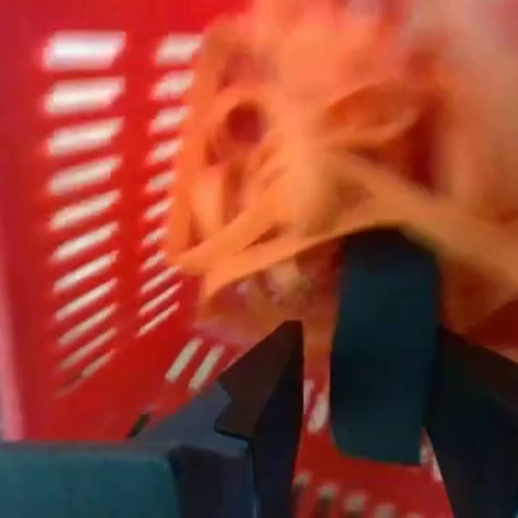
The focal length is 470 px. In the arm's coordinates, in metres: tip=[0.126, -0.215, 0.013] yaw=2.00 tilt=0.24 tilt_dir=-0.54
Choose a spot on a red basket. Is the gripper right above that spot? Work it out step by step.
Red basket: pixel (71, 76)
Spot straight below the gripper: (353, 344)
Offset right in the picture ≈ -0.045 m
Offset up in the picture ≈ 0.060 m
Picture right, in the arm's axes = (cos(yaw), sin(yaw)) = (cos(2.00), sin(2.00)) = (-0.416, 0.909)
Picture up, in the arm's axes = (-sin(yaw), cos(yaw)) = (-0.909, -0.416)
Move = offset right · picture right + offset up · picture up = -0.045 · (-0.416, 0.909) + 0.060 · (-0.909, -0.416) = (-0.036, -0.066) m
New position = tip + move = (0.126, -0.215) + (-0.036, -0.066) = (0.090, -0.281) m
Length of the move = √((-0.036)² + (-0.066)²) = 0.075 m
Lined up (within 0.02 m)? 0.075 ≥ 0.02, so no
